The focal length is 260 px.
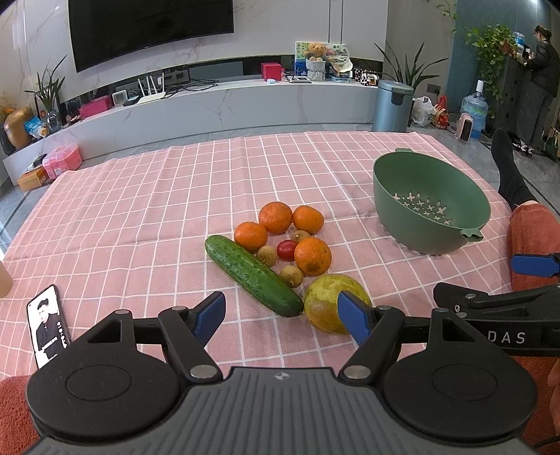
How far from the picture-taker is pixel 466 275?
12.27 inches

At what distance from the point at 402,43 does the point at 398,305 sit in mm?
2278

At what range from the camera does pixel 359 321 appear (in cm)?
10.5

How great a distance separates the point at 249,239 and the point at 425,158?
0.336 metres

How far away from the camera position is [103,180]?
50.9 centimetres

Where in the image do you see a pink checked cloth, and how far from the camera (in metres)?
(140, 196), 0.457 metres

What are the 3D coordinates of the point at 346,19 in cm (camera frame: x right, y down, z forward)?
(49.2, -157.4, 142.9)

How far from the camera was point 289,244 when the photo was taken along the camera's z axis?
33.2cm

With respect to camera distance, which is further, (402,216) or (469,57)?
(469,57)

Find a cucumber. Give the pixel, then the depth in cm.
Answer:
(251, 275), 28.2 cm

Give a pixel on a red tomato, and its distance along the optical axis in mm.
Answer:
[286, 250], 329 mm

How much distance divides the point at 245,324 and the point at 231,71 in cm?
189.3

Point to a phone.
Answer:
(47, 326)

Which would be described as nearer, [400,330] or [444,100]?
[400,330]

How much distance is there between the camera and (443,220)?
395mm

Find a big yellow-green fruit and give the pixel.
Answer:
[326,296]

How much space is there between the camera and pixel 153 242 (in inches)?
14.41

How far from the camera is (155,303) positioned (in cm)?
29.0

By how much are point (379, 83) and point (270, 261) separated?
1641mm

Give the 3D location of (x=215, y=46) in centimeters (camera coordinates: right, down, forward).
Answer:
(-45.6, -129.3, 146.3)

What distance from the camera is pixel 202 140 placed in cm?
159.9

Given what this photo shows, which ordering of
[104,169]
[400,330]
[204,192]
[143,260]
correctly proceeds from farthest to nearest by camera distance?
[104,169], [204,192], [143,260], [400,330]
